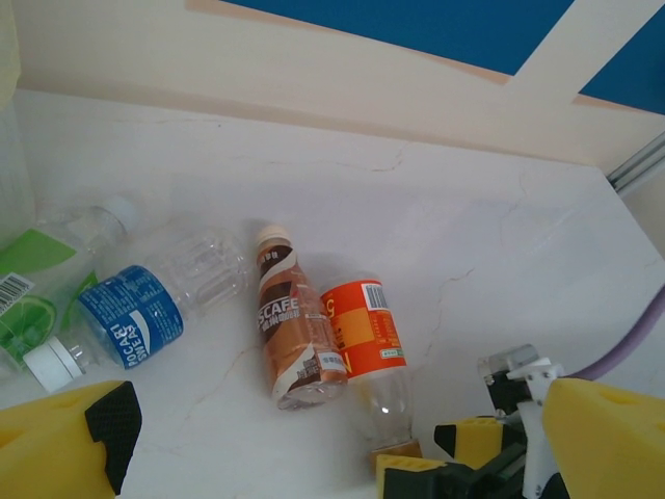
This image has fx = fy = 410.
Input: How far into the scene is the green-labelled bottle seen at (26, 286), counting from the camera (cm)? A rough figure will do. Just the number.
Output: 26
Input: Where does the green-labelled bottle seen at (26, 286) sit laterally compared with the fingertips (cm)? A rough figure will do. Just the number. Use signs: + is right.
Output: -20
Input: how much further forward from the gripper tips to the blue-labelled bottle seen at (133, 323)
In cm, please. A rough figure will do. Just the number.
Output: 15
Input: Determine whether the brown-labelled bottle seen at (289, 323) is within 9 centimetres of the end-effector fingertips.
Output: no
